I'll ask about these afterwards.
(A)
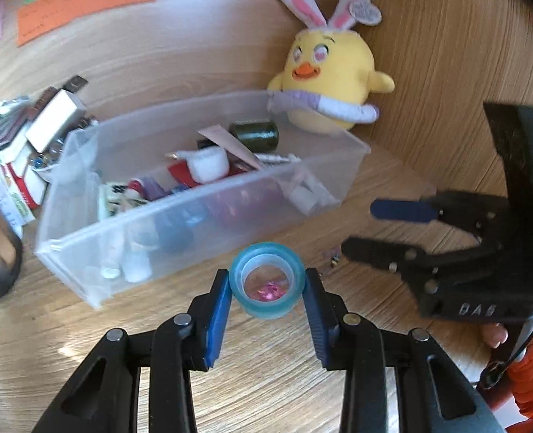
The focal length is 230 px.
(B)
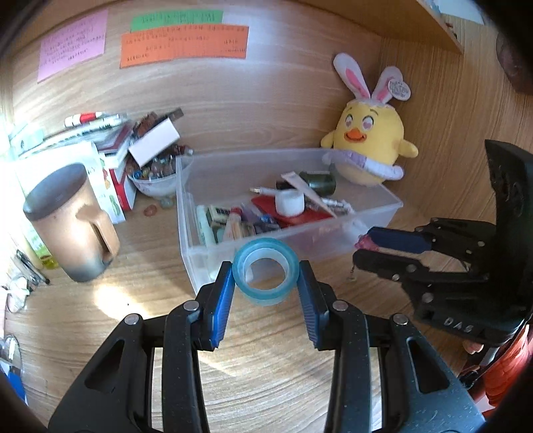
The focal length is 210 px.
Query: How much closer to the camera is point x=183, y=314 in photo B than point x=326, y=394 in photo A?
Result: 44 millimetres
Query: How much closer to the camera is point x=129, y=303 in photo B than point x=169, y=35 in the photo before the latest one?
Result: 67 millimetres
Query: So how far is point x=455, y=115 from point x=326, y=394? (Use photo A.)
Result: about 355 millimetres
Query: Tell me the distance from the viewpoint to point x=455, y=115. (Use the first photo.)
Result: about 220 millimetres
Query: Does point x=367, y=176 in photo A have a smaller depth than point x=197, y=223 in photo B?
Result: no
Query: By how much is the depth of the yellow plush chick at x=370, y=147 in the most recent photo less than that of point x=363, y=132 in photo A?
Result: 67 millimetres
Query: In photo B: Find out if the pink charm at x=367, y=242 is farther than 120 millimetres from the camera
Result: yes
